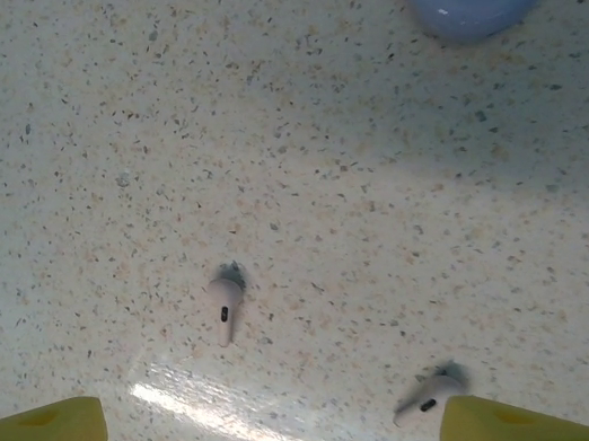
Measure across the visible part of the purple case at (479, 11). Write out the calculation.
True span ≈ 4.0 cm
Edges: (414, 11), (527, 11)
Span in pixels = 527 - 414 = 113 px
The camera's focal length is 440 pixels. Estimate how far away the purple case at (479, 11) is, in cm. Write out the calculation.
Distance = focal length × true span / span in pixels = 440 × 4.0 / 113 = 15.6 cm
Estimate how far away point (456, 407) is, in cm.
8.7
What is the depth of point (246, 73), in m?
0.202
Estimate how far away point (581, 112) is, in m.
0.170
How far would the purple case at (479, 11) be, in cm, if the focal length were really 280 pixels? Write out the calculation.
Distance = focal length × true span / span in pixels = 280 × 4.0 / 113 = 9.9 cm
